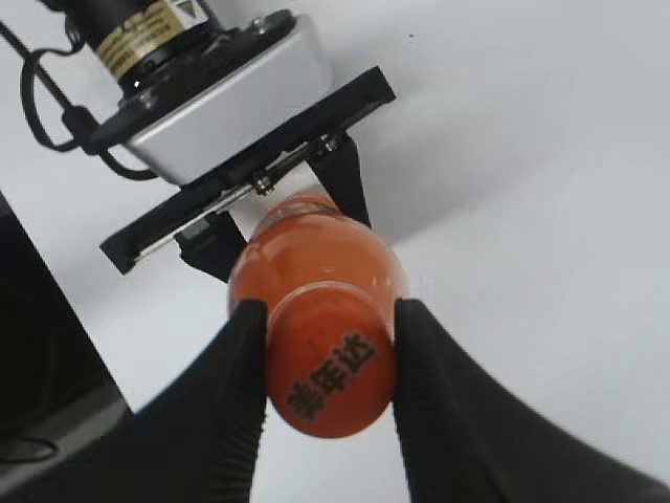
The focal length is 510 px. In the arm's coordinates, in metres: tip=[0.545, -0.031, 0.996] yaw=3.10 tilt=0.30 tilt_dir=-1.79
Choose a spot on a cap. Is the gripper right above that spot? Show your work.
Cap: pixel (331, 372)
Spot straight below the gripper: (332, 340)
Gap right in the image ≈ -0.002 m
Gap up in the image ≈ -0.002 m
Image right, in the arm's axes = (cos(yaw), sin(yaw)) = (cos(3.10), sin(3.10)) = (-0.999, 0.042)
Image up, in the arm's axes = (-sin(yaw), cos(yaw)) = (-0.042, -0.999)
Move = gap right * image right + gap up * image up = -0.002 * (-0.999, 0.042) + (-0.002) * (-0.042, -0.999) = (0.002, 0.002) m
Target = tip + move = (0.545, -0.031) + (0.002, 0.002) = (0.547, -0.029) m
Length of the move = sqrt(0.002^2 + 0.002^2) = 0.003 m
Lined up (within 0.02 m)? 0.003 < 0.02, so yes
